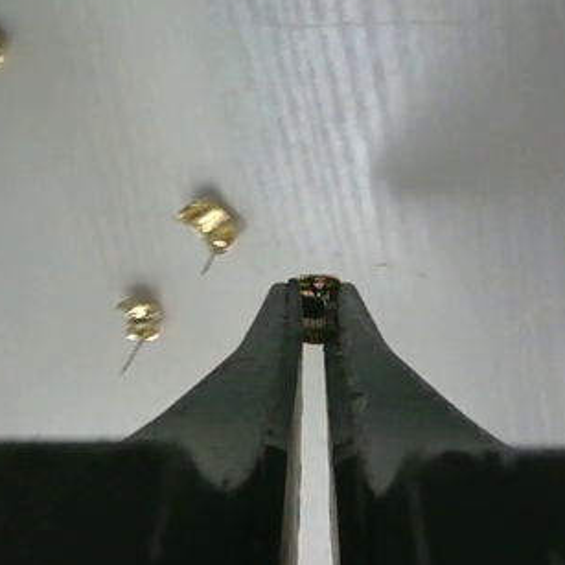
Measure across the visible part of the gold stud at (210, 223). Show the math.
True size ≈ 1.4 cm
Opposite edges: (199, 199), (224, 253)
Size in the image = sqrt((224 - 199)^2 + (253 - 199)^2) = 60 px
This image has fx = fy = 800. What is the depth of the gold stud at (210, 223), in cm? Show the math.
Depth = focal length * true size / size in the image = 800 * 1.4 / 60 = 18.7 cm
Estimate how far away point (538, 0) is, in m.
0.143
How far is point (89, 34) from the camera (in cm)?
17.6
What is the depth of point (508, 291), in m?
0.171
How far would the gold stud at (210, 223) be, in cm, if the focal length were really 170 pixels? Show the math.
Depth = focal length * true size / size in the image = 170 * 1.4 / 60 = 4.0 cm
